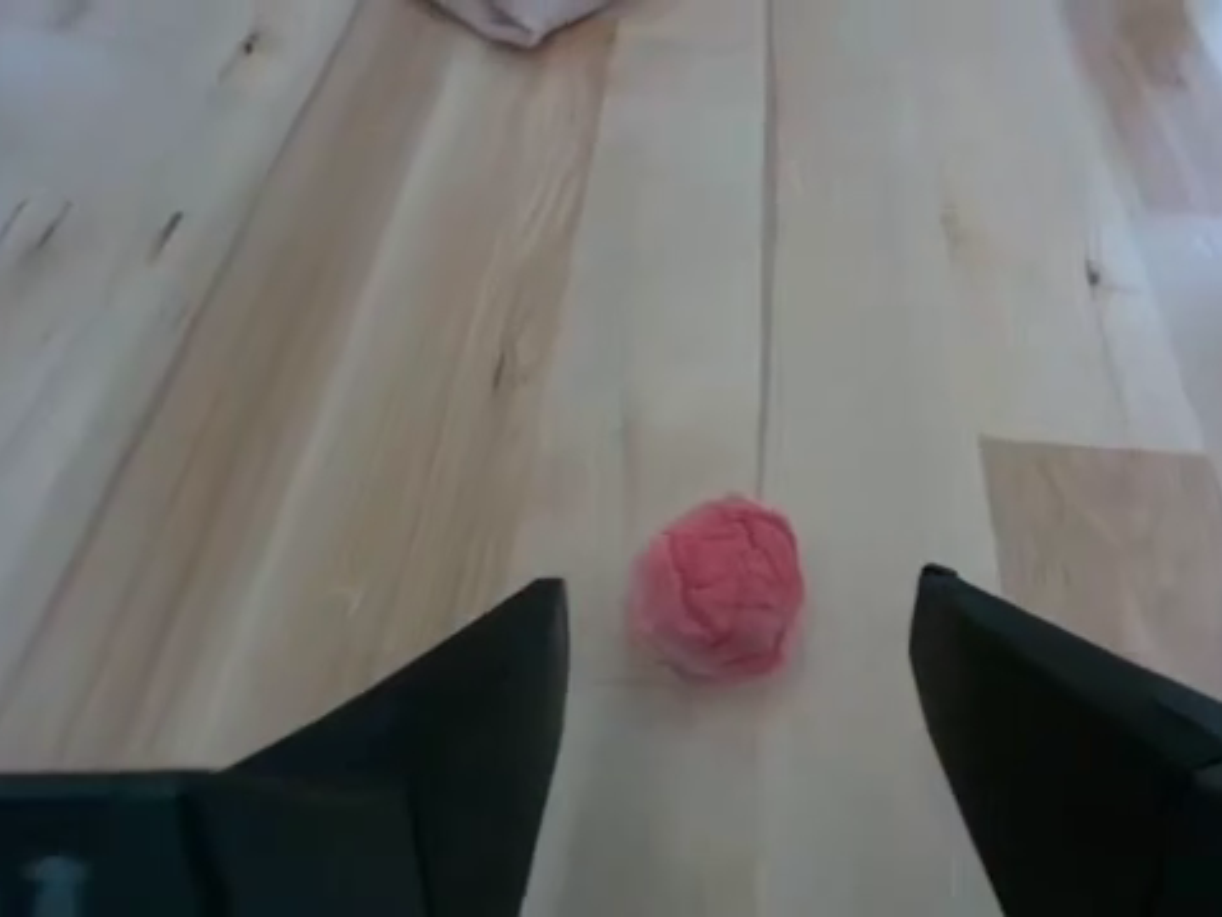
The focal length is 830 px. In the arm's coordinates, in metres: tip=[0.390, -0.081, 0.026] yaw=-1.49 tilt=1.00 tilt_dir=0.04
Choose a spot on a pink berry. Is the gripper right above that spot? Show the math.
Pink berry: at (721, 587)
Spot straight below the gripper: (712, 690)
Offset right in the image ≈ 0.000 m
Offset up in the image ≈ 0.012 m
Image right, in the arm's axes = (cos(yaw), sin(yaw)) = (cos(-1.49), sin(-1.49)) = (0.081, -0.997)
Image up, in the arm's axes = (-sin(yaw), cos(yaw)) = (0.997, 0.081)
Move = offset right * image right + offset up * image up = 0.000 * (0.081, -0.997) + 0.012 * (0.997, 0.081) = (0.012, 0.001) m
New position = tip + move = (0.390, -0.081) + (0.012, 0.001) = (0.402, -0.080) m
Length of the move = sqrt(0.012^2 + 0.001^2) = 0.012 m
Lined up (within 0.02 m)? 0.012 < 0.02, so yes
